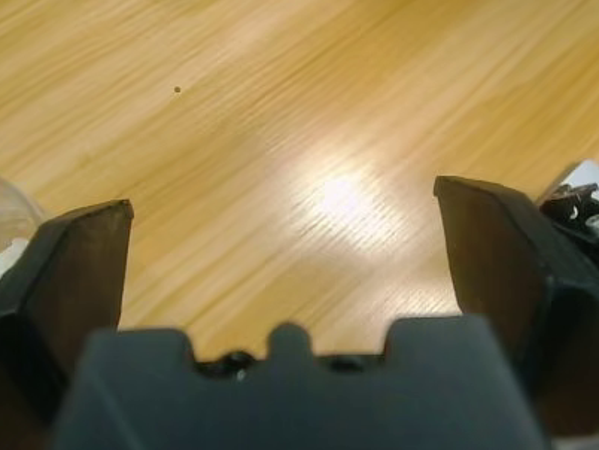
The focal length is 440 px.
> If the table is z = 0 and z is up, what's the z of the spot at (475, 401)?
237 mm
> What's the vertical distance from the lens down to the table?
280 mm
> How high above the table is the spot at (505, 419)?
239 mm
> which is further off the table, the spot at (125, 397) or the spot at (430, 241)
the spot at (125, 397)
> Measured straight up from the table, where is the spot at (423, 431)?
238 mm
